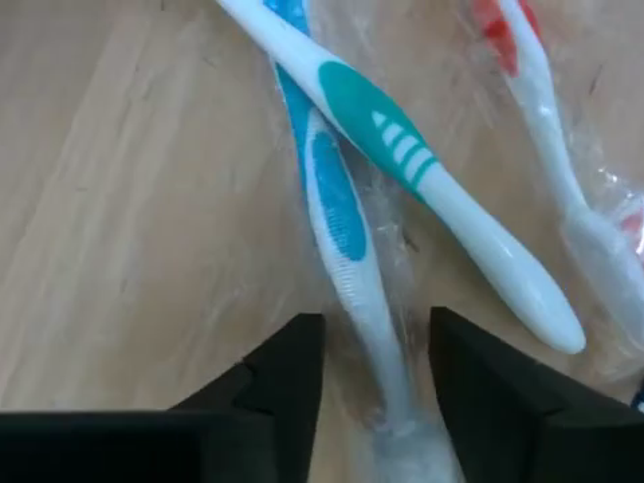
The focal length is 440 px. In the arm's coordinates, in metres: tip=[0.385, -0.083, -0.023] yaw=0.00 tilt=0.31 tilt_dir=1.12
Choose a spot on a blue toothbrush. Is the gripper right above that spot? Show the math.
Blue toothbrush: at (336, 230)
Where the gripper would land: (372, 321)
Error right in the picture ≈ -0.013 m
Error up in the picture ≈ 0.024 m
Picture right, in the arm's axes = (cos(yaw), sin(yaw)) = (cos(0.00), sin(0.00)) = (1.000, 0.000)
Picture up, in the arm's axes = (-sin(yaw), cos(yaw)) = (0.000, 1.000)
Move = error right × picture right + error up × picture up = -0.013 × (1.000, 0.000) + 0.024 × (0.000, 1.000) = (-0.013, 0.024) m
New position = tip + move = (0.385, -0.083) + (-0.013, 0.024) = (0.372, -0.059) m
Length of the move = √((-0.013)² + 0.024²) = 0.027 m
Lined up (within 0.02 m)? 0.027 ≥ 0.02, so no
